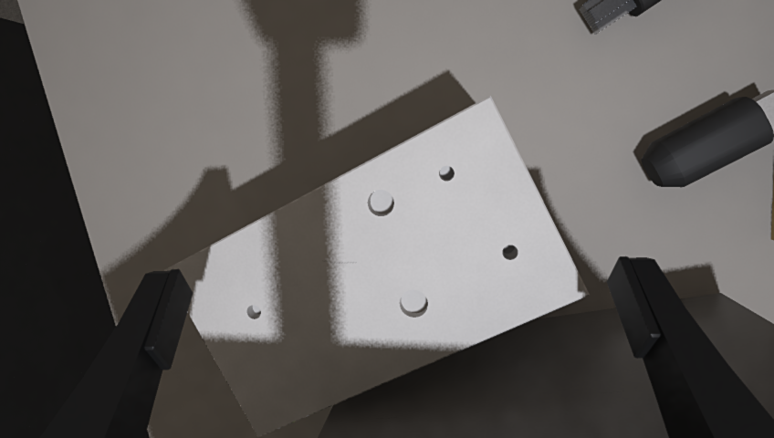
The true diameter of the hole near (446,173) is 0.4 cm.
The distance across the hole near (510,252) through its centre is 0.4 cm.
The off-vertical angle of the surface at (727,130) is 85°.
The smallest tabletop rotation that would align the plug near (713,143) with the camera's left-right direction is 30°.
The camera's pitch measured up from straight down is 12°.
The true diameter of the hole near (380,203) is 0.8 cm.
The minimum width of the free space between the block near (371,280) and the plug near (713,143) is 4.5 cm.
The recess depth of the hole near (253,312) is 0.4 cm.
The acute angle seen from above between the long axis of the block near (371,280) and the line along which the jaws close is 26°.
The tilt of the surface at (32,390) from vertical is 0°.
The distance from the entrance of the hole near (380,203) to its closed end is 0.5 cm.
